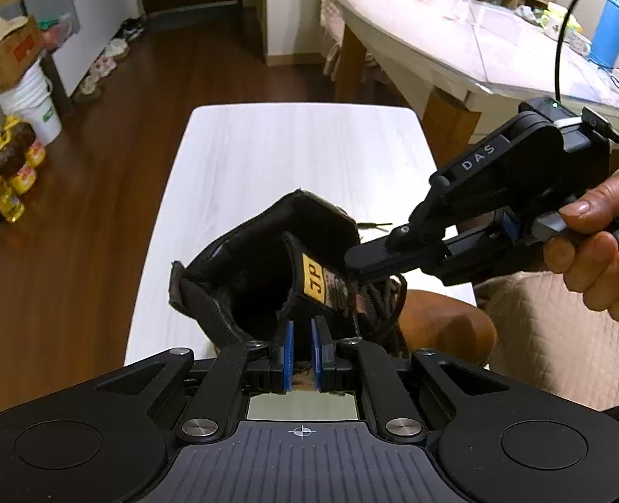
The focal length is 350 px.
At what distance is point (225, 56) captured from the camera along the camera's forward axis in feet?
6.286

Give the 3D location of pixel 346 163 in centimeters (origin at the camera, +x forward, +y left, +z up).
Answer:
(46.8, -5.1, 12.2)

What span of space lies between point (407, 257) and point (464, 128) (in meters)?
0.524

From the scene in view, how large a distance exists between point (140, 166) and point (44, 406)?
1.535m

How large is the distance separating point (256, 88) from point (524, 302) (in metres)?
1.625

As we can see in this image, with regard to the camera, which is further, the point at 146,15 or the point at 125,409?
the point at 146,15

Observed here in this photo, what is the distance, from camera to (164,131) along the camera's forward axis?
4.899 feet

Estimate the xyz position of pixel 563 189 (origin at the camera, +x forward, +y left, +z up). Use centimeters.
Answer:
(15.2, -14.0, 3.3)

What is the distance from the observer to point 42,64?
126.7 centimetres

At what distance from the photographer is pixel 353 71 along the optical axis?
42.08 inches

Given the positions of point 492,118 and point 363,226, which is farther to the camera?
point 492,118

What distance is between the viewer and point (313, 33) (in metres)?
1.683

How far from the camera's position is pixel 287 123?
1.689 ft

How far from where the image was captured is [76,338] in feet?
3.110

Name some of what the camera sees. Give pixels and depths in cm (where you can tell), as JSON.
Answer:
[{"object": "dark wood floor", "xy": [69, 225], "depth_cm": 118.7}, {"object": "long white table", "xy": [301, 156], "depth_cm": 47.5}, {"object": "white bucket", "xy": [34, 105], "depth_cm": 126.6}, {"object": "blue jug", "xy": [613, 31]}]

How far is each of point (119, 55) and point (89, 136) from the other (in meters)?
0.925

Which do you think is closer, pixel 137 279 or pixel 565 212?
pixel 565 212

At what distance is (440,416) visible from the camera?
0.208ft
